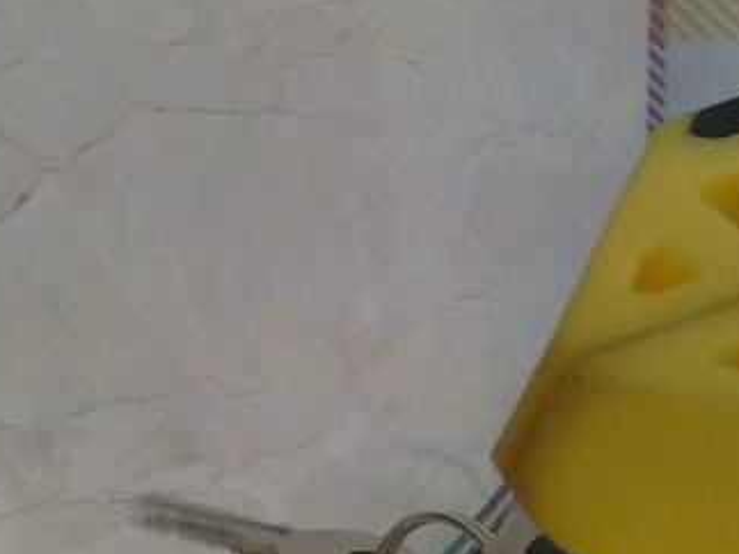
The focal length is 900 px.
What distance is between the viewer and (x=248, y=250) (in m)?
0.287

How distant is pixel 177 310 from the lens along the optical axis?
0.262m

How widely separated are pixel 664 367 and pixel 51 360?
190 mm

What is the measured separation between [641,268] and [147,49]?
0.194 meters

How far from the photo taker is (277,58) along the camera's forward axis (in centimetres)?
28.9

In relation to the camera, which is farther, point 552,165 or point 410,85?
point 552,165

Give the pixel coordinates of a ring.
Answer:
[442, 520]

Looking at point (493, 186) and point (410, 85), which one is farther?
point (493, 186)

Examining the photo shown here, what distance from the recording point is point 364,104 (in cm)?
33.2

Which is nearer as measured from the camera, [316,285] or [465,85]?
[316,285]

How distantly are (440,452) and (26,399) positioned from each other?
23.4 centimetres

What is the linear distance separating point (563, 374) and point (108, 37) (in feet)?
0.638

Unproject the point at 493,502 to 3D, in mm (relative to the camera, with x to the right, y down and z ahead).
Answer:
(63, 117, 469)

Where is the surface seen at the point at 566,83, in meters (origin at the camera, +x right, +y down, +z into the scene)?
(0.097, -0.096, 0.480)

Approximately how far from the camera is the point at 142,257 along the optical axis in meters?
0.249

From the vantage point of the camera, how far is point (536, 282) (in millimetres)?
480

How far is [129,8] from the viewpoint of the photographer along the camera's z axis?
23.6cm

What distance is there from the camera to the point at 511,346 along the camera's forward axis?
1.526 ft
